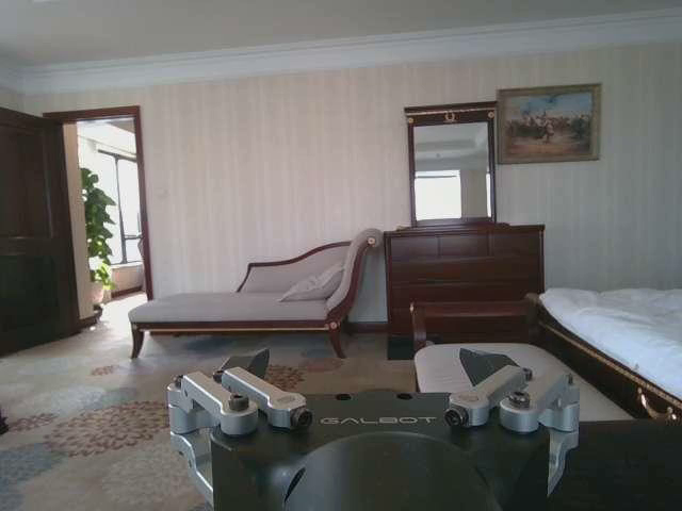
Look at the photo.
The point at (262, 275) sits 11.2 ft from the camera.
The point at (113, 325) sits 13.1 ft from the camera.
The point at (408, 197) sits 11.4 ft from the camera.
